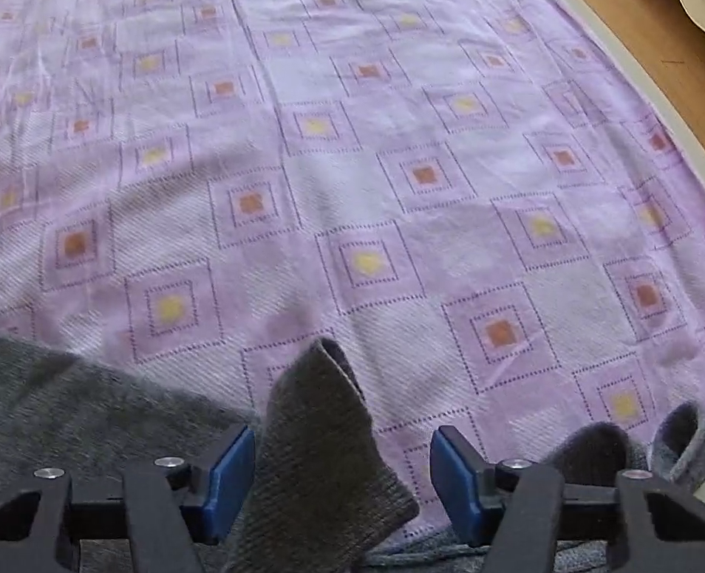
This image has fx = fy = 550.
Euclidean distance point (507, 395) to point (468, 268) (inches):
2.2
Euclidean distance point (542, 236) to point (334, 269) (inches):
3.8
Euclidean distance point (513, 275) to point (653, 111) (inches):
6.8
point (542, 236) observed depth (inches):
9.4
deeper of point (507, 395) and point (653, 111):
point (653, 111)
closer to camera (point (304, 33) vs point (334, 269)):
point (334, 269)
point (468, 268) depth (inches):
9.0
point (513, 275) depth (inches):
8.9
